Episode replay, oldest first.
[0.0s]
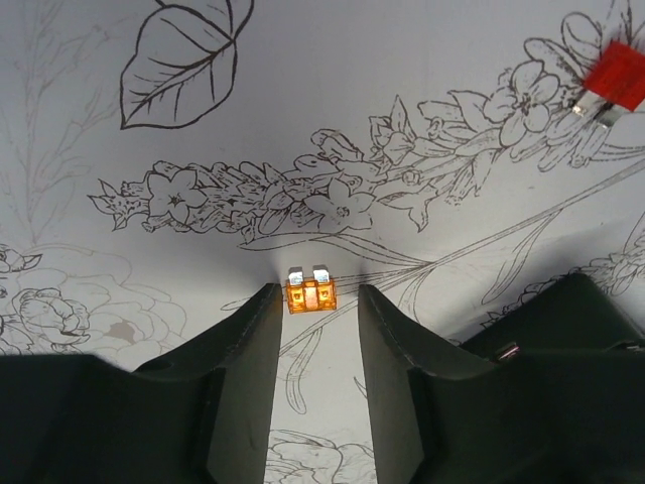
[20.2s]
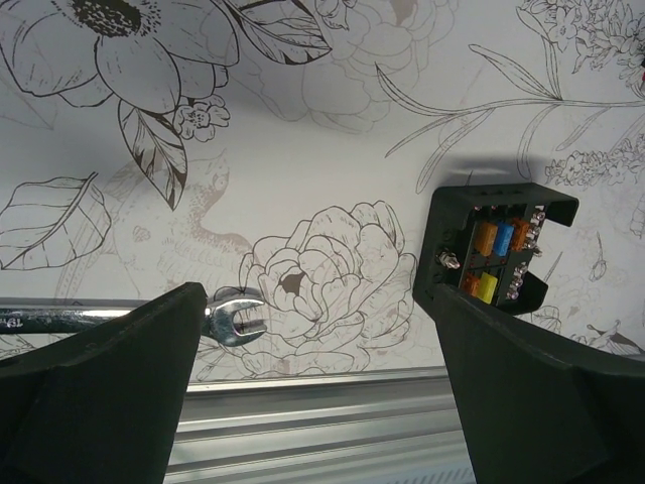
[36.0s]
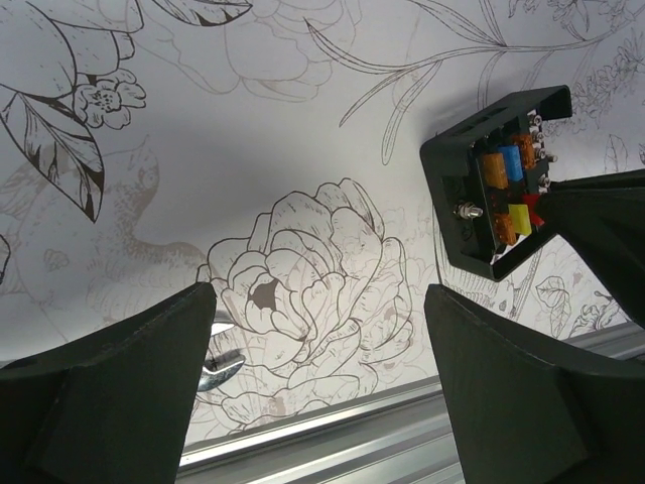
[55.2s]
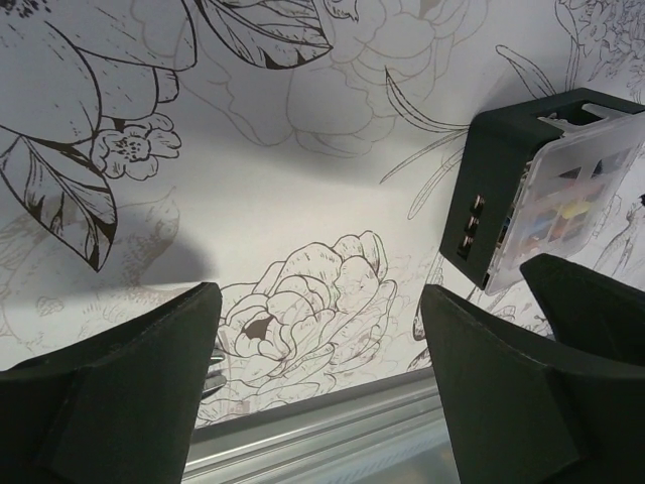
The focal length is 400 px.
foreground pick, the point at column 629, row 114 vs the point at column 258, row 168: the point at column 258, row 168
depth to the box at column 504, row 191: 17.5 centimeters
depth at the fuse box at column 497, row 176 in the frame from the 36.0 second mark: 20.6 centimeters
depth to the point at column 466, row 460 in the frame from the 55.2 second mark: 10.1 centimeters
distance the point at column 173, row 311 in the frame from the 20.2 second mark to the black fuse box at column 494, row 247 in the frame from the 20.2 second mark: 19.3 centimeters
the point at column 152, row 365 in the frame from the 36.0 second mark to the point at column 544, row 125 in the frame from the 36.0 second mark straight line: 28.0 centimeters
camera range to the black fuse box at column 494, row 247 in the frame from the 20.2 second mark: 24.0 centimeters
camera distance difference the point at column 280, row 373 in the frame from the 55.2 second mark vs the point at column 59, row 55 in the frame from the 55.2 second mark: 12.7 centimeters
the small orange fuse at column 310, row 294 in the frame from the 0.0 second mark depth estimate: 14.7 centimeters
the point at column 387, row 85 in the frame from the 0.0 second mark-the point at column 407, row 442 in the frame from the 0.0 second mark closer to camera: the point at column 407, row 442 in the frame from the 0.0 second mark
